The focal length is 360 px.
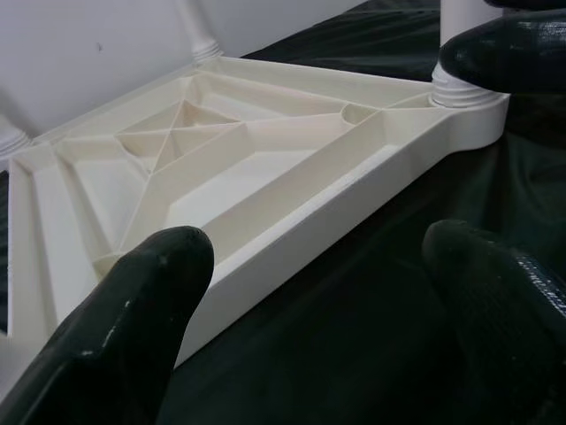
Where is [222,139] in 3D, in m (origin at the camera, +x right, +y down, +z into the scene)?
(-0.059, -0.067, 0.329)

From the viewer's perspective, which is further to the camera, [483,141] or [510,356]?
[483,141]

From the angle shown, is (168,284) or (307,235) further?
(307,235)

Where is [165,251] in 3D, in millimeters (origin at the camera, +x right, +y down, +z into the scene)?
(-26, 8, 78)

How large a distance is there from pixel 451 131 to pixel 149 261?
0.26 meters

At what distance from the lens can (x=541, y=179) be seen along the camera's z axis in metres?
0.24

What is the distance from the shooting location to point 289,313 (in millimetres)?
209

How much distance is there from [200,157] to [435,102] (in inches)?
7.91

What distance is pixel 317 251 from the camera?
227 mm

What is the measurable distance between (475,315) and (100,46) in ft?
2.15

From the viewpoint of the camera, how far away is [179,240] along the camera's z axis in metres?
0.09

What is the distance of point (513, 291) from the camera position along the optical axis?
6.8 cm

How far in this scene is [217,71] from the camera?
0.60 m

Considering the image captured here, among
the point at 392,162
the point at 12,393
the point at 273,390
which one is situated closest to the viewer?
the point at 12,393

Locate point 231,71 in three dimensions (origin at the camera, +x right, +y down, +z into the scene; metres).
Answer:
(-0.089, -0.224, 0.569)

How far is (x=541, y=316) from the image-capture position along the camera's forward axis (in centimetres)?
6.1

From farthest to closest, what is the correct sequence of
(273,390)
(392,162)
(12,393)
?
(392,162) > (273,390) > (12,393)

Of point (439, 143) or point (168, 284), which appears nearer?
point (168, 284)

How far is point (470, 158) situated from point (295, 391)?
0.21 m

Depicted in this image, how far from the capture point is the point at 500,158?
26.6 cm

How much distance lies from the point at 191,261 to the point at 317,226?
14.0 cm

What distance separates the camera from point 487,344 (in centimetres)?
7.2

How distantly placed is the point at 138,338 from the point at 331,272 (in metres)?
0.17
